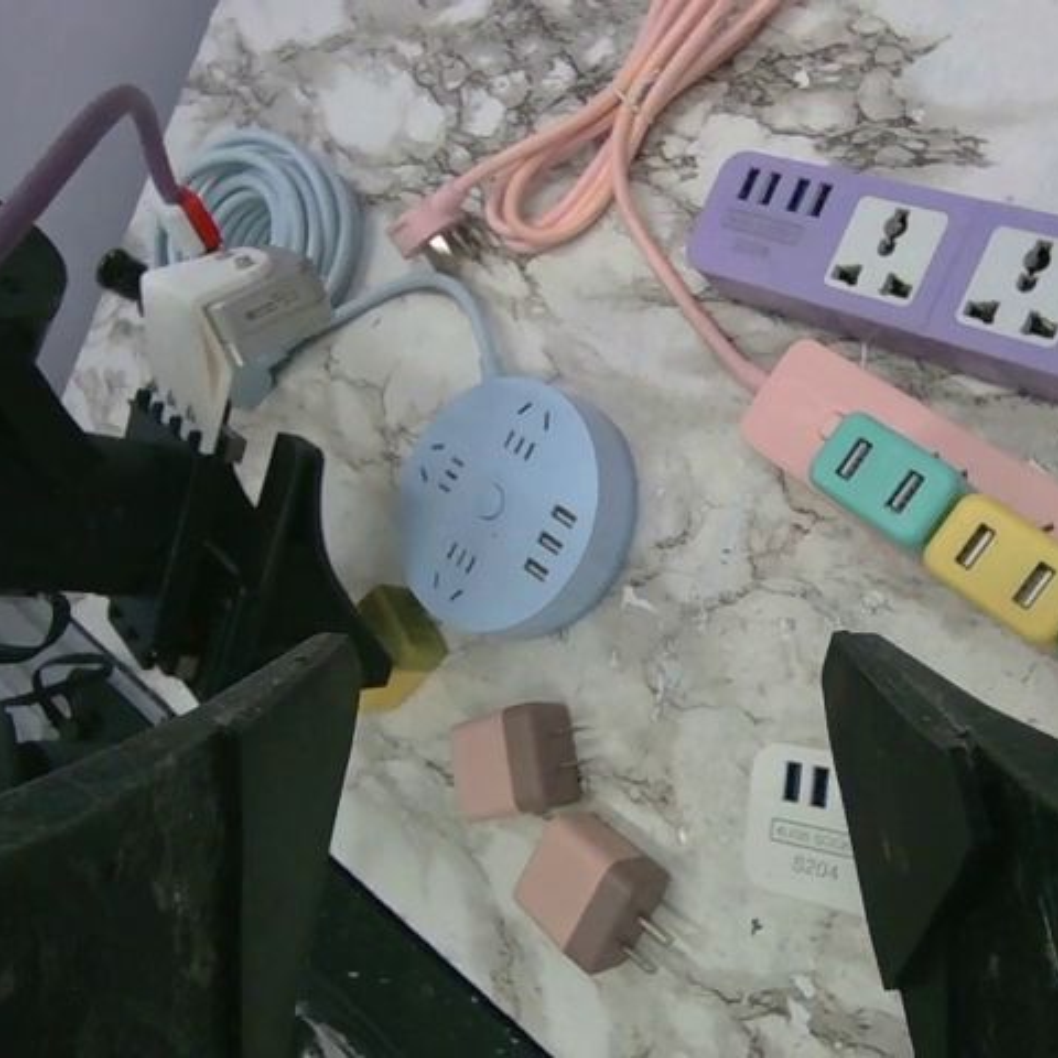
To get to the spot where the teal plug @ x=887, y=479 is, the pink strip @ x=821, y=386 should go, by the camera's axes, 6 millimetres right, 36 millimetres down and 66 millimetres back.
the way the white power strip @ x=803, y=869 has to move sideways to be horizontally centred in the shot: left.
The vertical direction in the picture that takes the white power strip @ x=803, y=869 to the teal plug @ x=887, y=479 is up.
